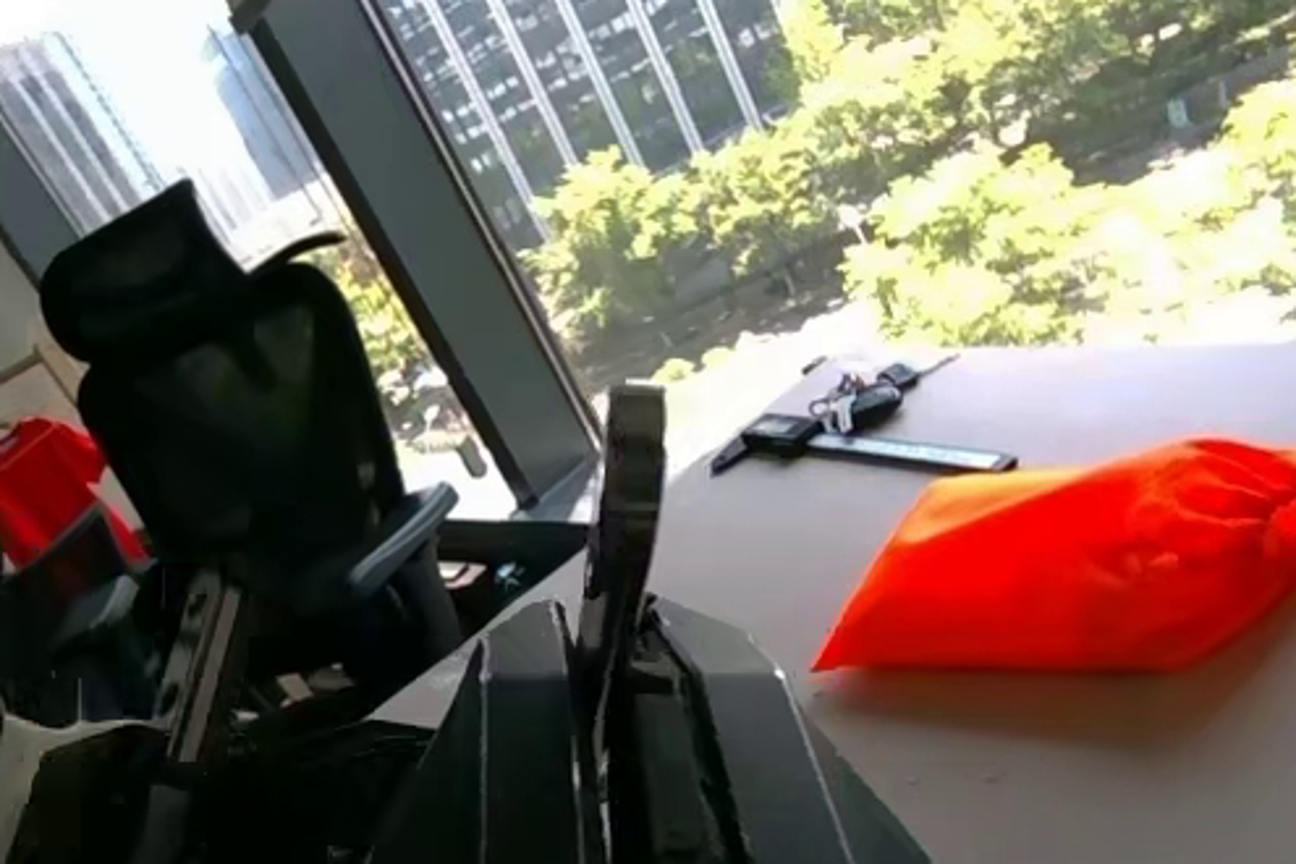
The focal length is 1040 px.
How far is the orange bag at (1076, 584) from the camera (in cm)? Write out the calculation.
Physical span ≈ 8.0 cm
Edges: (1076, 469), (1076, 668)
Span in the image = 668 − 469 = 199 px
Depth = focal length × physical span ÷ span in the image = 1040 × 8.0 ÷ 199 = 41.8 cm
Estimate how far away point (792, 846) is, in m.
0.064
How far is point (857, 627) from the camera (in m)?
0.461
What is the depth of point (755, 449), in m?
0.735
